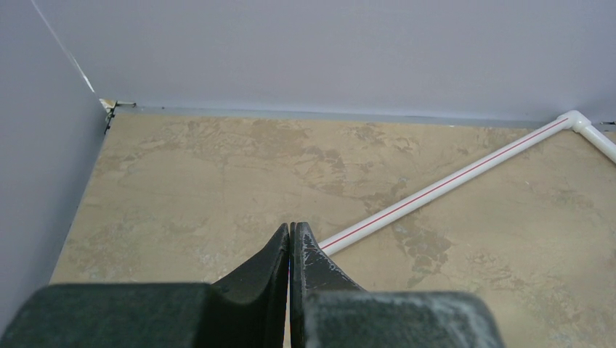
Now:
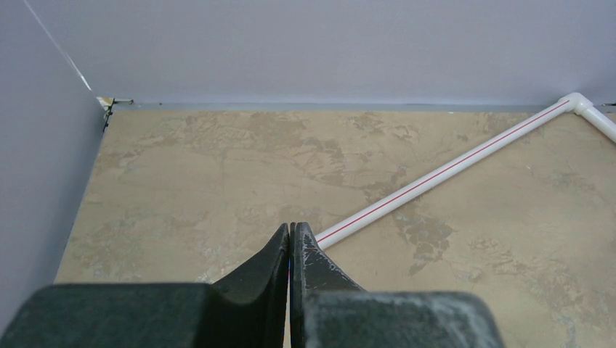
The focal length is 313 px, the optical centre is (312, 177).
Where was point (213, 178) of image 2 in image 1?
[214, 184]
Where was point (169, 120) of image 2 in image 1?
[171, 125]
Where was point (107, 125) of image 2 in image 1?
[108, 127]
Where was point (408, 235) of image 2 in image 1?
[407, 248]
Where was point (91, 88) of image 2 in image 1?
[94, 90]
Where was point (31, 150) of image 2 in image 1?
[32, 150]
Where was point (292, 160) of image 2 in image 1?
[293, 168]
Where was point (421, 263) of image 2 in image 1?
[419, 276]
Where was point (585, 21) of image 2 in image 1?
[585, 41]
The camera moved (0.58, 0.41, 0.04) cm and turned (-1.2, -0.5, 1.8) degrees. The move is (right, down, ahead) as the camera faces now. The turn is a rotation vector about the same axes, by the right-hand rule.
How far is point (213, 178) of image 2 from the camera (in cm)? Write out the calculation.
Same point in image 1: (214, 184)
Lens distortion: small
Without the rotation = (214, 184) rotated by (1.2, 0.5, -1.8) degrees = (217, 180)
Disparity in x = 217 - 213 = 4 px, too small to triangulate
Depth ~ 54.4 cm
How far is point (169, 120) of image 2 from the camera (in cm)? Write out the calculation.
Same point in image 1: (171, 125)
Lens distortion: small
Without the rotation = (171, 125) rotated by (1.2, 0.5, -1.8) degrees = (172, 123)
Disparity in x = 172 - 169 = 3 px, too small to triangulate
Depth ~ 59.9 cm
